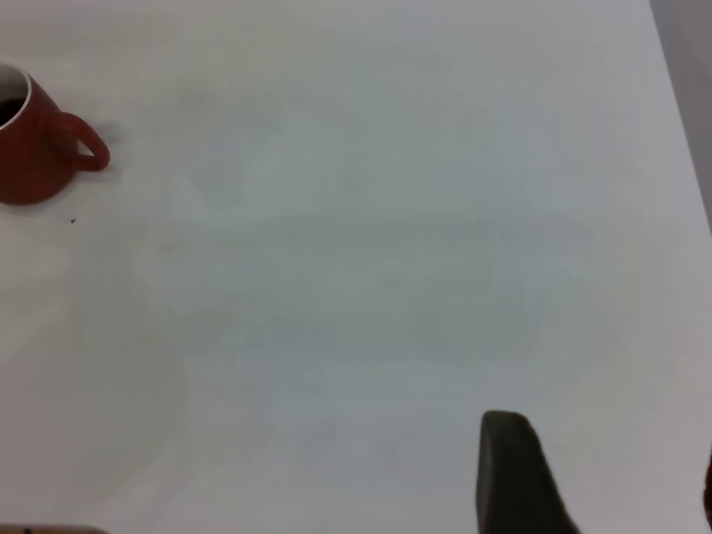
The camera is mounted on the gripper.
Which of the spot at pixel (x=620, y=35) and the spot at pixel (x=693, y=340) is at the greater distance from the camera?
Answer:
The spot at pixel (x=620, y=35).
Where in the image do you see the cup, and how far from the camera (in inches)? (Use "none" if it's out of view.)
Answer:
(x=28, y=138), 18.0 in
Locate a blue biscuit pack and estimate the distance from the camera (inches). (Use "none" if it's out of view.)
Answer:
none
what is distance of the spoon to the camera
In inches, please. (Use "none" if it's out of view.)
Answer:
none
